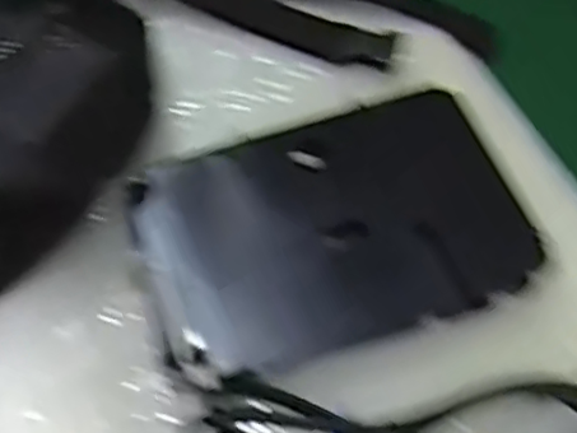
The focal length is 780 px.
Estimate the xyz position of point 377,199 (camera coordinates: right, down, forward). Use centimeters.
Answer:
(4.4, -0.9, 38.9)

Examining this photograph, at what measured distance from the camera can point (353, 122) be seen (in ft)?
1.355

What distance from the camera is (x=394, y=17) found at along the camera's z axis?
0.474 meters

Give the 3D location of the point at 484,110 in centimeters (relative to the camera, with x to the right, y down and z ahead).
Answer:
(11.0, -6.0, 44.0)

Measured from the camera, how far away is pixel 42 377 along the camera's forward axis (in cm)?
37.4

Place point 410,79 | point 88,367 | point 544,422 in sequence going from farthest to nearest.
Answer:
point 410,79 → point 88,367 → point 544,422

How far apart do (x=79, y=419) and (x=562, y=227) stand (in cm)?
25.3

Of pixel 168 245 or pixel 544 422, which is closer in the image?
pixel 544 422

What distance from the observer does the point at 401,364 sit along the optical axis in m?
0.354

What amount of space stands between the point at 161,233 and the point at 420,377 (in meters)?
0.145

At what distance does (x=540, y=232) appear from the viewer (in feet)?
1.275

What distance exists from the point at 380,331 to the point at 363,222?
5.5 centimetres

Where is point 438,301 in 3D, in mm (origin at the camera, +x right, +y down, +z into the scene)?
(71, 40, 368)

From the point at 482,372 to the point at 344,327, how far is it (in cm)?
6.5

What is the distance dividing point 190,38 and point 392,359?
0.768 feet

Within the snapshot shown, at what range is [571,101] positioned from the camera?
0.831 meters

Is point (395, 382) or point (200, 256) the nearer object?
point (395, 382)

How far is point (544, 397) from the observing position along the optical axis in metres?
0.343

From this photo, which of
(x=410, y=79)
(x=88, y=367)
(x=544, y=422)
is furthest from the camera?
(x=410, y=79)

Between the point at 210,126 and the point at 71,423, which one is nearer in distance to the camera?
the point at 71,423

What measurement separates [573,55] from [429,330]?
53.7 cm

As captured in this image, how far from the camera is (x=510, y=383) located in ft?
1.144

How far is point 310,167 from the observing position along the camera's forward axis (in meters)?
0.400
